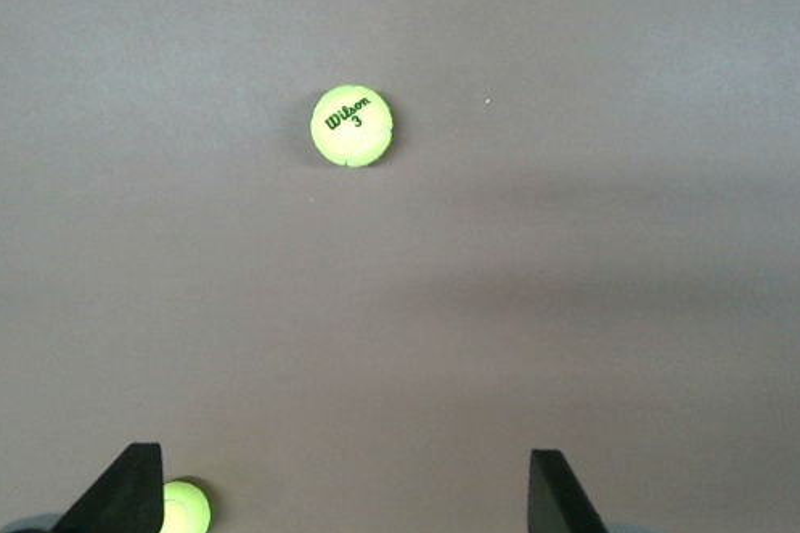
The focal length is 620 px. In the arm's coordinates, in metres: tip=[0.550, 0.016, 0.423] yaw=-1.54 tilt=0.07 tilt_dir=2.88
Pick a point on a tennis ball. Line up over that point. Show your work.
Tennis ball: at (354, 124)
Where the gripper would land: (384, 243)
Error right in the image: about -0.021 m
Error up in the image: about 0.108 m
Image right, in the arm's axes = (cos(yaw), sin(yaw)) = (cos(-1.54), sin(-1.54)) = (0.031, -1.000)
Image up, in the arm's axes = (-sin(yaw), cos(yaw)) = (1.000, 0.031)
Move = error right * image right + error up * image up = -0.021 * (0.031, -1.000) + 0.108 * (1.000, 0.031) = (0.107, 0.024) m
Target = tip + move = (0.550, 0.016) + (0.107, 0.024) = (0.657, 0.040) m
Distance to move = sqrt(0.107^2 + 0.024^2) = 0.110 m
Lined up already (within 0.02 m)? 0.110 >= 0.02, so no
